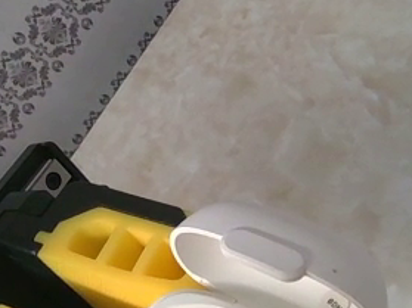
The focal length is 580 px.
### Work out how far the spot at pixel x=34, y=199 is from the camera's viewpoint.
17.1 cm.

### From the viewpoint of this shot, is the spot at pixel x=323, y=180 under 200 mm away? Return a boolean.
False

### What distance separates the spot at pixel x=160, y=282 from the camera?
13.6 cm.

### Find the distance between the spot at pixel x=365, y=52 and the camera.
47.7 cm.

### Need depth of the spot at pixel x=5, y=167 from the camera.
68.4 cm.

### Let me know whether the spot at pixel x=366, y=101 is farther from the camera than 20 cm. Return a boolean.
True

